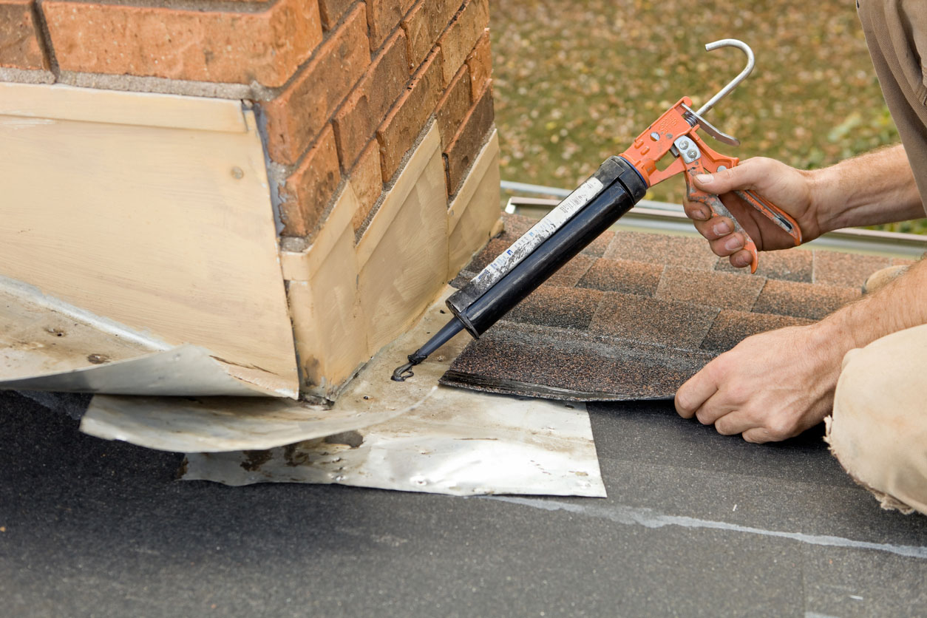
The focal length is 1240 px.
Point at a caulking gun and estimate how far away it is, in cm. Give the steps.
Position in the image: (603, 214)
Edge pixels: (392, 378), (751, 69)
Span in pixels = sqrt((751 - 392)**2 + (378 - 69)**2) = 474 px
Actual span ~ 35.0 cm
Depth = focal length * actual span / span in pixels = 1240 * 35.0 / 474 = 91.6 cm
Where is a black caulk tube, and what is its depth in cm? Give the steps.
Position in the image: (537, 255)
Edge pixels: (394, 379), (635, 169)
Span in pixels = sqrt((635 - 394)**2 + (379 - 169)**2) = 320 px
Actual span ~ 23.4 cm
Depth = focal length * actual span / span in pixels = 1240 * 23.4 / 320 = 90.7 cm
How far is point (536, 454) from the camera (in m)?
0.833
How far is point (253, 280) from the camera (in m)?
0.824
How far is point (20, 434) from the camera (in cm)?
82.7
